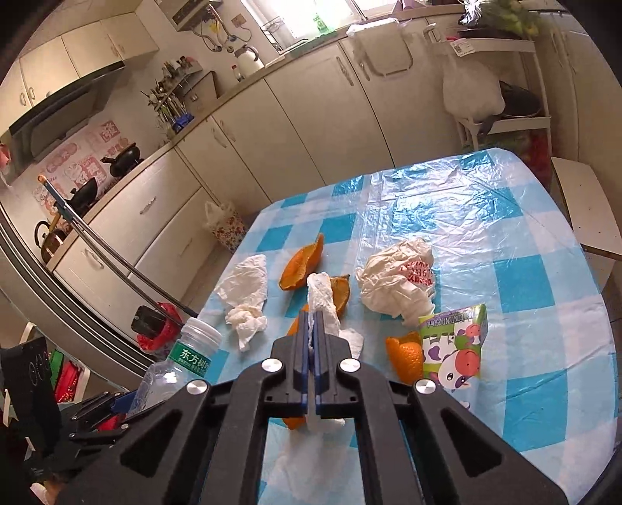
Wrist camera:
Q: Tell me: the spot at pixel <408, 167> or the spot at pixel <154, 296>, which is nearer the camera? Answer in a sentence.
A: Looking at the spot at pixel <408, 167> and the spot at pixel <154, 296>, the camera sits closer to the spot at pixel <408, 167>.
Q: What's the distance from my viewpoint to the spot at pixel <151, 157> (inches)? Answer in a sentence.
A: From the viewpoint of this photo, the spot at pixel <151, 157> is 41.8 inches away.
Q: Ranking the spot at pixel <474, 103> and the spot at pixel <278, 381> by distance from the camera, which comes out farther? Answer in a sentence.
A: Of the spot at pixel <474, 103> and the spot at pixel <278, 381>, the one farther from the camera is the spot at pixel <474, 103>.
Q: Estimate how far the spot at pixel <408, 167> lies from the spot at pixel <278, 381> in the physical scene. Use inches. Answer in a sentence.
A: The actual distance between the spot at pixel <278, 381> and the spot at pixel <408, 167> is close to 14.9 inches.
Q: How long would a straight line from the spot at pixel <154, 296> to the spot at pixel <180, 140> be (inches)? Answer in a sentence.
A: The distance from the spot at pixel <154, 296> to the spot at pixel <180, 140> is 36.5 inches.
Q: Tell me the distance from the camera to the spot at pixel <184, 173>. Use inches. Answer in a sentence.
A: In camera coordinates, the spot at pixel <184, 173> has a depth of 50.5 inches.
